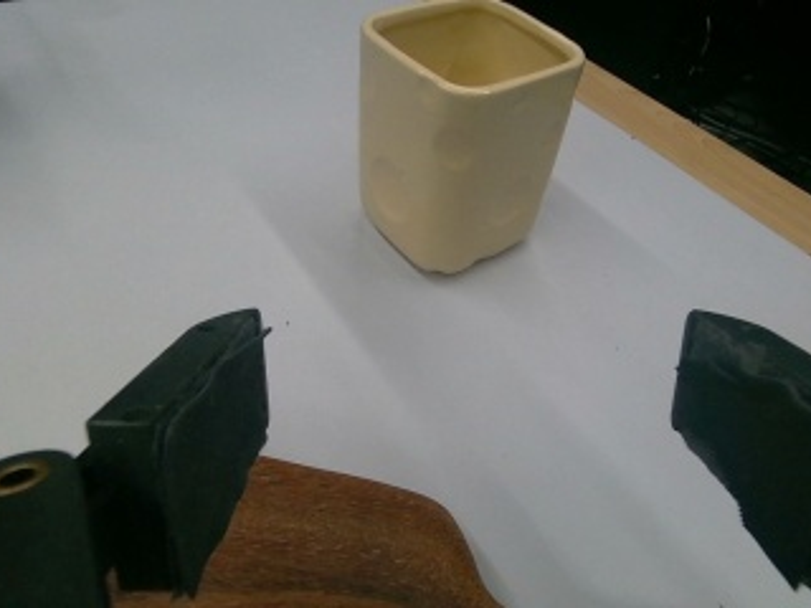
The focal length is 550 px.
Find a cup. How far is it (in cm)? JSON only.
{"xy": [470, 69], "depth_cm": 29.2}
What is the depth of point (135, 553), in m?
0.065
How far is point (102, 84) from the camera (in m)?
0.391
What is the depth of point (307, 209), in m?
0.324
